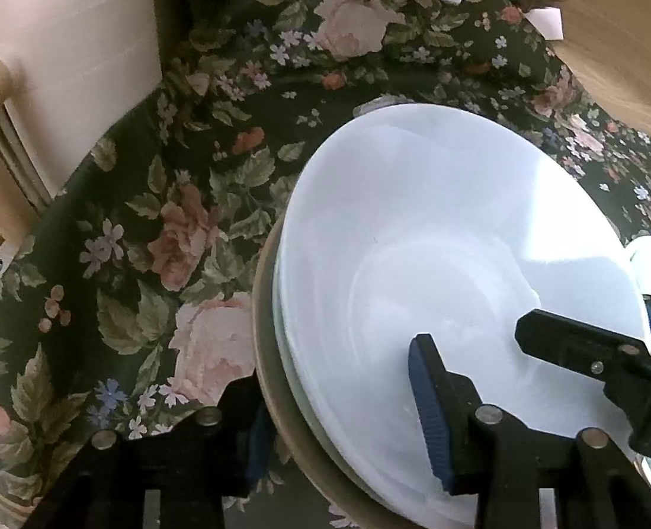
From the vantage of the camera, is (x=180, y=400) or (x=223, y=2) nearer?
(x=180, y=400)

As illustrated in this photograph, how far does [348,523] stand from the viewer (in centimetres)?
12.0

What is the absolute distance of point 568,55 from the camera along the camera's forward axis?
308mm

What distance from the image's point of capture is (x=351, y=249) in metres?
0.124

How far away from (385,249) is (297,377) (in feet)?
0.238

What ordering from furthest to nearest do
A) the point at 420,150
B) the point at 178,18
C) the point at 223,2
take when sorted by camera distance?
the point at 178,18 > the point at 223,2 > the point at 420,150

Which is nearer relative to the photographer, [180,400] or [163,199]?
[180,400]

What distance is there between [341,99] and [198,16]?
12.8 cm

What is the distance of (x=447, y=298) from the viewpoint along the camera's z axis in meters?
0.140

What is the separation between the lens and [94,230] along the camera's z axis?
0.129 meters

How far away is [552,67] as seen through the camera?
0.256 meters

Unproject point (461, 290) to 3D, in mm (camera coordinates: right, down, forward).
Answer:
(56, 11, 143)

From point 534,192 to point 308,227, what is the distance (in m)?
0.103

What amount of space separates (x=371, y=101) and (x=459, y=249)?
0.151m

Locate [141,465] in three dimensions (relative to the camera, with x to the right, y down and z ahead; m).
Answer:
(-0.042, 0.045, 0.065)

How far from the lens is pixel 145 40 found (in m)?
0.120

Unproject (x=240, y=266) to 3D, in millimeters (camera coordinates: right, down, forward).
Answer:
(-39, 1, 165)

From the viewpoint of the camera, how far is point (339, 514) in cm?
12.1

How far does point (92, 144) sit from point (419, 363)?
15.2cm

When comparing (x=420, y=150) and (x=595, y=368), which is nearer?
(x=595, y=368)

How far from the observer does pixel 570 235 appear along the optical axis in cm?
13.2

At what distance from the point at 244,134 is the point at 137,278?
113 millimetres

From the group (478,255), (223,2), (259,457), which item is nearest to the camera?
(259,457)
